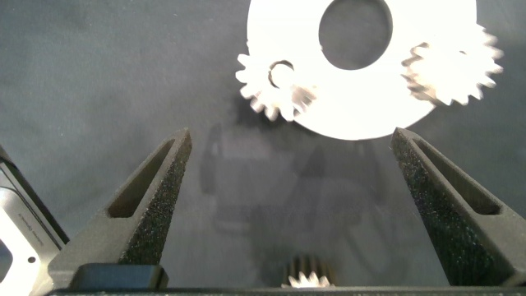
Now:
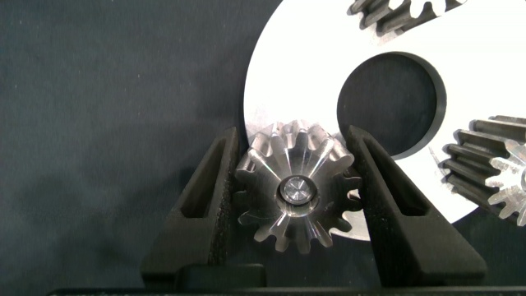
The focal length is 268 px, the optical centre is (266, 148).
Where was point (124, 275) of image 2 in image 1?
hidden
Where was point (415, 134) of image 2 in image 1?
[376, 55]
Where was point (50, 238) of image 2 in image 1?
[105, 141]
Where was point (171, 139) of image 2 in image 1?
[196, 62]
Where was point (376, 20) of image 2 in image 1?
out of view
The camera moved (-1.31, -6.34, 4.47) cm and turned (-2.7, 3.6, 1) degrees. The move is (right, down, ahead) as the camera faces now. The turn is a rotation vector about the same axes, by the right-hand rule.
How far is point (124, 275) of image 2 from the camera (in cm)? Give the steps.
Same point in image 1: hidden, so can't triangulate
Estimated depth ≈ 15.6 cm
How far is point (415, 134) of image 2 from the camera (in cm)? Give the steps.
Same point in image 1: (376, 55)
Lens distortion: small
Corrected for the turn = (376, 55) rotated by (2.7, -3.6, -1) degrees = (357, 41)
Disparity in y = 41 - 134 = -93 px
Pixels from centre = 41 - 148 = -107 px
Depth = (focal length · move down - pixels from centre · move ahead) / disparity = (268 · (-6.34) - (-107) · 4.47) / (-93) = (-1699.12 - (-478.29)) / (-93) = -1220.83 / (-93) = 13.1 cm
